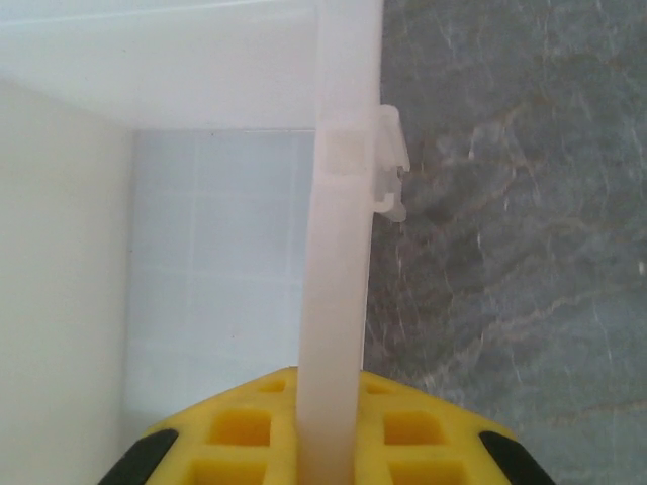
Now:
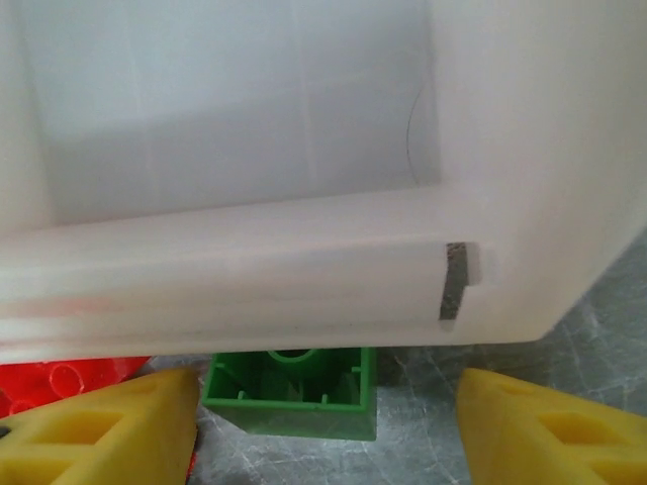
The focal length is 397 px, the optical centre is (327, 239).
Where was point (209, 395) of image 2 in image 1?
moved
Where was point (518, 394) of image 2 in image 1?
on the gripper
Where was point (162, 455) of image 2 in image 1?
on the gripper
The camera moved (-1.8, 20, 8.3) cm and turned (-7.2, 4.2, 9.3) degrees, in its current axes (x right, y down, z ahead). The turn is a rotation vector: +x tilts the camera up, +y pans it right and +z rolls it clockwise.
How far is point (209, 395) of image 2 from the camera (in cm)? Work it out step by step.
In image 1: it moved, so can't triangulate
Depth by eye: about 7.5 cm
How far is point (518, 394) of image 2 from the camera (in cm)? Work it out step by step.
In image 1: it moves with the camera, so can't triangulate
Depth by eye: about 7.8 cm
